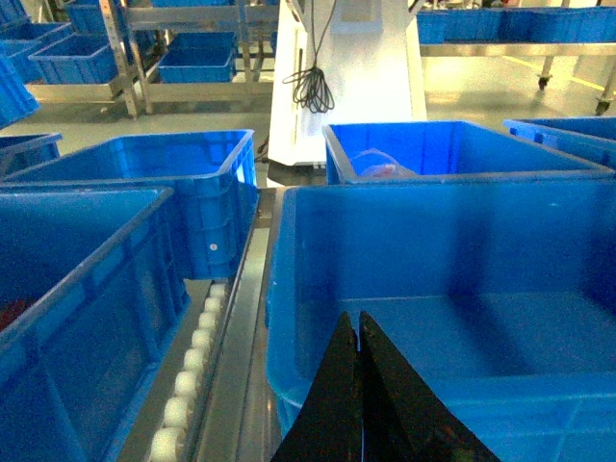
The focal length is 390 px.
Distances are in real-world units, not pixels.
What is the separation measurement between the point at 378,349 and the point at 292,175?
1.143 metres

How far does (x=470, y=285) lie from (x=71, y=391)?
1.500 feet

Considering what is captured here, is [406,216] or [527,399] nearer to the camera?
[527,399]

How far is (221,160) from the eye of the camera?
89.1 cm

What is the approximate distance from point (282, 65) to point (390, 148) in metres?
0.493

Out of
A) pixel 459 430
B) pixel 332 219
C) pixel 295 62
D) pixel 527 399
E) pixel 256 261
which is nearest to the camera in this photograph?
pixel 459 430

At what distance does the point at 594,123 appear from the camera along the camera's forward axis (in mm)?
895

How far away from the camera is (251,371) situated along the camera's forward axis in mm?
413

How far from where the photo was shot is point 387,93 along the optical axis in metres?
1.141

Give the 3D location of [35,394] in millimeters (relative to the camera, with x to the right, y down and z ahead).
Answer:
(-177, 97, 242)

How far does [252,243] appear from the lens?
0.756m

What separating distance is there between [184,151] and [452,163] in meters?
0.629

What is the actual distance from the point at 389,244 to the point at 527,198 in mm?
178

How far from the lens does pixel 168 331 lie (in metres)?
0.461

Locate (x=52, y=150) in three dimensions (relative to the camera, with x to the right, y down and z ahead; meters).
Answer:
(-0.590, -0.200, 0.859)

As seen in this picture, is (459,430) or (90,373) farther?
(90,373)

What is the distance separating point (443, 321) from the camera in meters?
0.489

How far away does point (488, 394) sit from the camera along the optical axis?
16.8 cm

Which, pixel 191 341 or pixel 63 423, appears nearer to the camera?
pixel 63 423

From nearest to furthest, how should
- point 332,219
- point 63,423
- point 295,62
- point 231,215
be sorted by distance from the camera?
1. point 63,423
2. point 332,219
3. point 231,215
4. point 295,62

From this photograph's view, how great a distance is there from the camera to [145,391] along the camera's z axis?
38.4 cm

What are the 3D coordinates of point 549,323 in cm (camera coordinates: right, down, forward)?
(28.8, 10.4, 48.2)

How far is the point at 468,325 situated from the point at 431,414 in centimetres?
45.2
